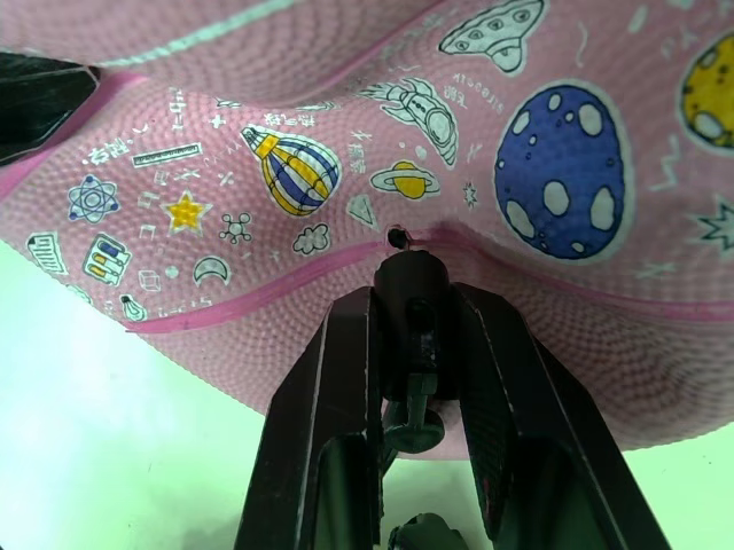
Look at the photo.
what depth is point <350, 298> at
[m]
0.09 m
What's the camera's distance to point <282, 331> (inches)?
4 in
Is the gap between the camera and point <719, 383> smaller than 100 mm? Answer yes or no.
yes
